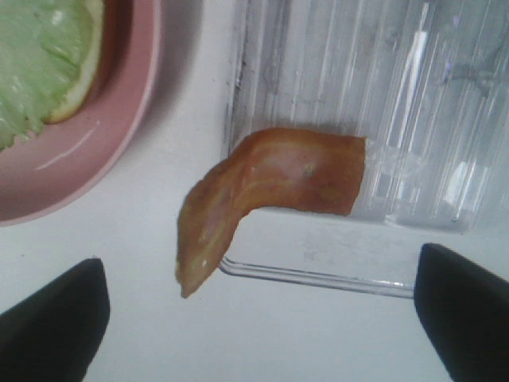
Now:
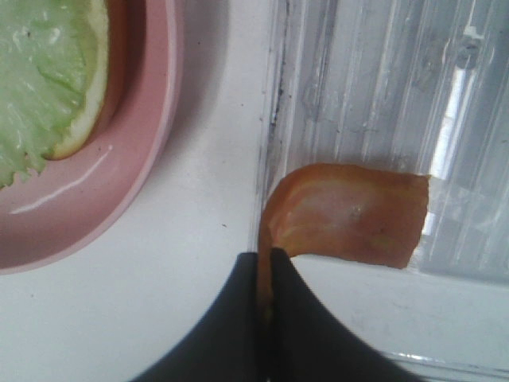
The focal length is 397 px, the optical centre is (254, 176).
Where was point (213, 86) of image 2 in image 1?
[188, 64]
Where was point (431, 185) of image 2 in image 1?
[367, 146]
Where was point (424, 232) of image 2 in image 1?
[363, 185]
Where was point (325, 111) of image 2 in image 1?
[282, 86]
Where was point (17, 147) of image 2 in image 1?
[19, 112]
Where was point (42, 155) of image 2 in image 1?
[41, 119]
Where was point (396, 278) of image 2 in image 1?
[343, 227]
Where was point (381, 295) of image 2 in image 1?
[331, 242]
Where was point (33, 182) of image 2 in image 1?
[28, 149]
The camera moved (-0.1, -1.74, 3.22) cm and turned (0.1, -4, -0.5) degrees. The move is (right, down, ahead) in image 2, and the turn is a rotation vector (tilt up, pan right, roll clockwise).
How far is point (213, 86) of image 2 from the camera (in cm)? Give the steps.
Same point in image 1: (188, 64)
Lens distortion: small
Without the rotation = (188, 64) rotated by (-0.1, 4, 0.5) degrees = (217, 65)
Shift in y = 65 - 86 = -21 px
Pixels from centre = 65 - 176 = -111 px
Depth = (focal length × move down - pixels from centre × move ahead) / shift = (397 × (-1.74) - (-111) × 3.22) / (-21) = (-690.78 - (-357.42)) / (-21) = -333.36 / (-21) = 15.9 cm
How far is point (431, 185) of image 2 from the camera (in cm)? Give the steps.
Same point in image 1: (367, 146)
Lens distortion: small
Without the rotation = (367, 146) rotated by (-0.1, 4, 0.5) degrees = (398, 147)
Shift in y = 147 - 185 = -38 px
Pixels from centre = 147 - 176 = -29 px
Depth = (focal length × move down - pixels from centre × move ahead) / shift = (397 × (-1.74) - (-29) × 3.22) / (-38) = (-690.78 - (-93.38)) / (-38) = -597.4 / (-38) = 15.7 cm
